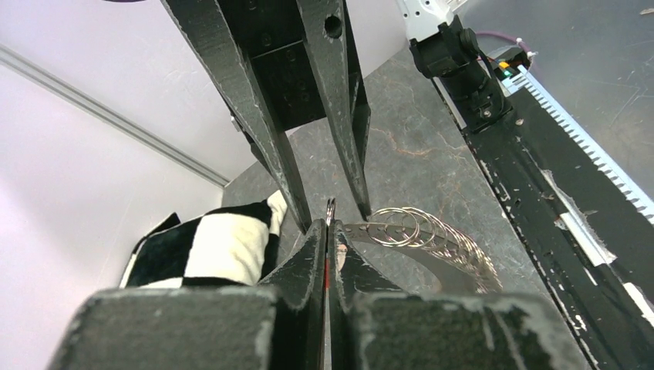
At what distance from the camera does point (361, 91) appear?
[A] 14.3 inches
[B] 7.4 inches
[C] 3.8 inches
B
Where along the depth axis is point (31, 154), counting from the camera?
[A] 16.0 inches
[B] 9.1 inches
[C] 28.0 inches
C
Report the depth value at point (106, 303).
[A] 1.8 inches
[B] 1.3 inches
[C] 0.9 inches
B
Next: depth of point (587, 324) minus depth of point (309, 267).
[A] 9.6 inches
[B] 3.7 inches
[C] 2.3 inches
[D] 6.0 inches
A
